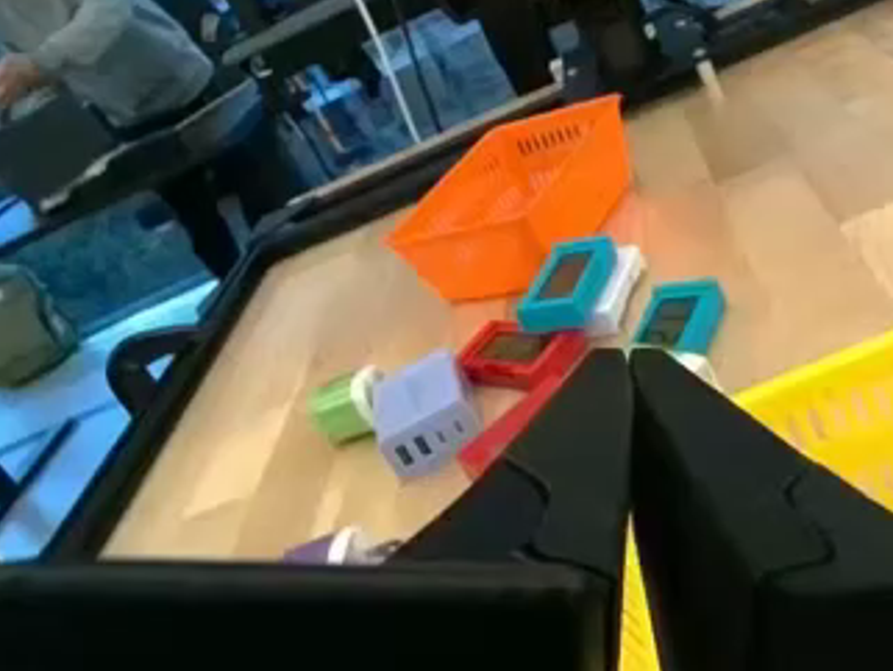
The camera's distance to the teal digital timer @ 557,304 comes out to 0.440 metres.
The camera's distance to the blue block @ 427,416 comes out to 0.415 metres.
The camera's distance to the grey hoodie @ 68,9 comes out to 2.088 metres.
